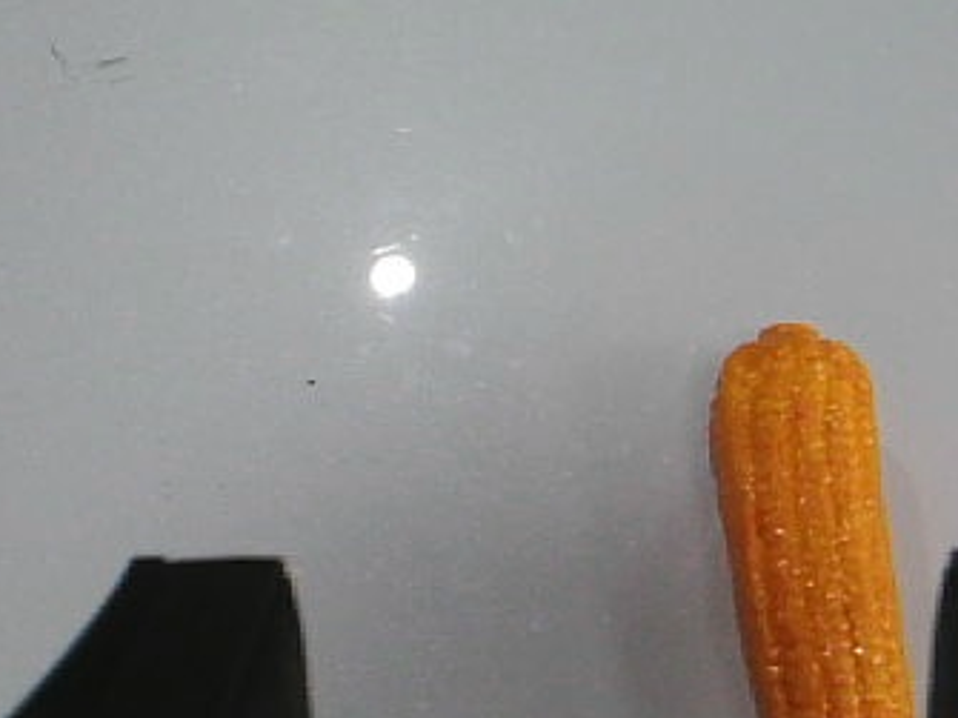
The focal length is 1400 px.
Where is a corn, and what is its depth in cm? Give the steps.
Pixel: (796, 441)
Edges: (737, 604), (896, 584)
Span in the image = √((896 − 737)² + (604 − 584)²) = 160 px
Real span ≈ 4.1 cm
Distance = focal length × real span / span in the image = 1400 × 4.1 / 160 = 35.9 cm
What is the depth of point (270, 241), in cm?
47.5
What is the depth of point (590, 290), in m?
0.452
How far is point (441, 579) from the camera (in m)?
0.412
